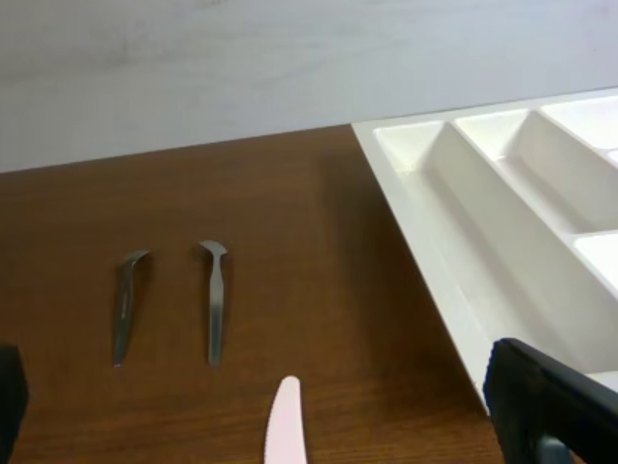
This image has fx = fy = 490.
How far does the arm still need to advance before the fingertips are even with the white plastic knife?
(A) 0.111 metres (B) 0.233 metres (C) 0.161 metres (D) 0.338 metres
Answer: (A)
left or right of the jaws: the white container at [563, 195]
(A) right (B) left
Answer: (A)
To get my fingers lined up with the white plastic knife, which way and how far do I move sideways (metres)?
Answer: right by 0.015 metres
In the gripper's camera frame: up or down to point at the white plastic knife?
(A) down (B) up
Answer: (A)
The white container — depth?
(A) 0.693 metres (B) 0.410 metres (C) 0.243 metres
Answer: (B)
